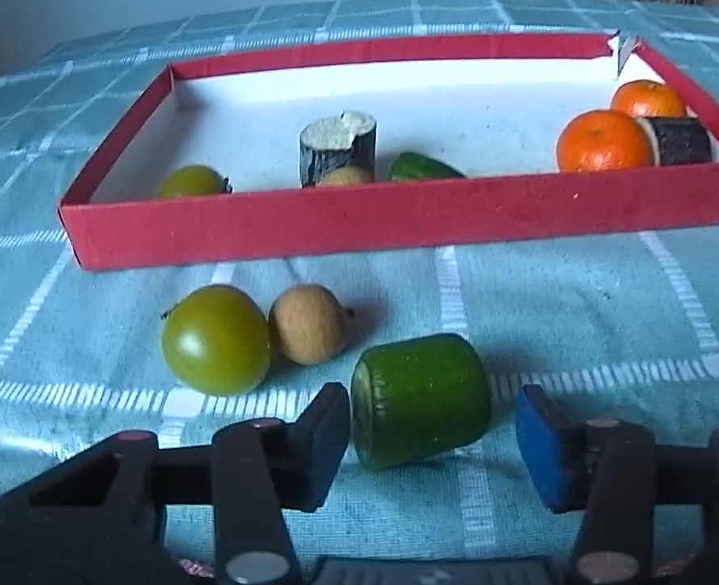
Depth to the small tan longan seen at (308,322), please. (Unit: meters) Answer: 0.188 meters
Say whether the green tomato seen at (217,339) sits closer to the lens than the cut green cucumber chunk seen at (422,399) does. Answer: No
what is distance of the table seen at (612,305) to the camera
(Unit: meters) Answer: 0.204 meters
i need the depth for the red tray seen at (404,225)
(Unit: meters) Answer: 0.232 meters
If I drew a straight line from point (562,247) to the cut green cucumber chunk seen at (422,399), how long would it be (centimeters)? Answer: 11.7 centimeters
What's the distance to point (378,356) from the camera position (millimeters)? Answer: 157 millimeters
